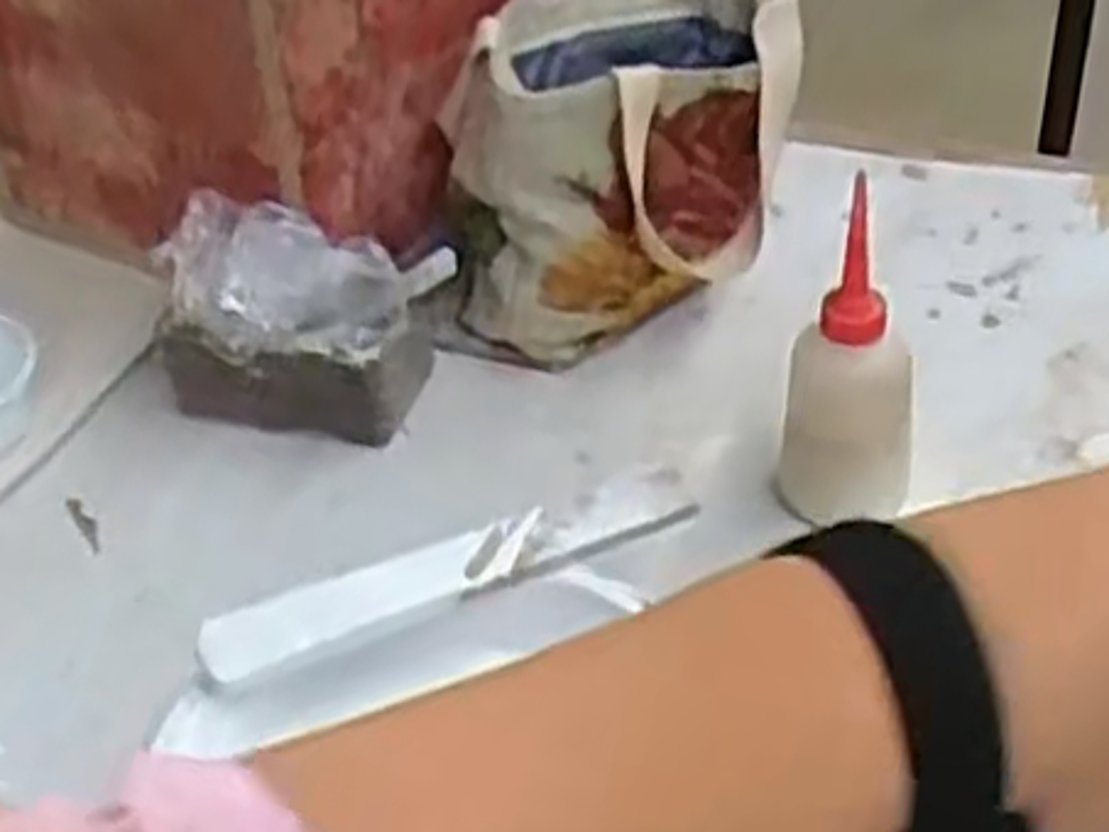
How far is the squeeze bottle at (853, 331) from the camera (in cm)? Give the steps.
Edge pixels: (862, 173), (840, 523)
Actual size parallel to the image plane ≈ 16.1 cm
Size in pixels = sqrt((862 - 840)^2 + (523 - 173)^2) = 351 px
Focal length ≈ 1690 px
Distance = focal length * actual size / size in pixels = 1690 * 16.1 / 351 = 77.5 cm
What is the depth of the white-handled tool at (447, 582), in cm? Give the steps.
Edge pixels: (199, 673), (695, 501)
Actual size parallel to the image plane ≈ 20.5 cm
Size in pixels = sqrt((695 - 199)^2 + (673 - 501)^2) = 525 px
Distance = focal length * actual size / size in pixels = 1690 * 20.5 / 525 = 66.0 cm
